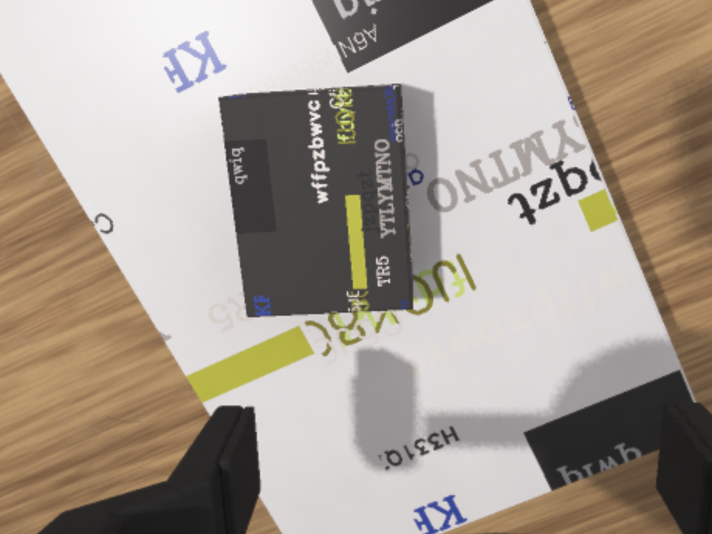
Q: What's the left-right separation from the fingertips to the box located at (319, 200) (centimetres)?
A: left by 3.6
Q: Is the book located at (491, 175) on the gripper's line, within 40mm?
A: no
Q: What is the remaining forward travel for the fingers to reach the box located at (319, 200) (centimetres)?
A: 3.9
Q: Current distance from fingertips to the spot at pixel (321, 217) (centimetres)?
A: 6.9
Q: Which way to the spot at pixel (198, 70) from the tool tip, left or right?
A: left
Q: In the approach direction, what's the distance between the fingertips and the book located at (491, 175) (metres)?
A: 0.061
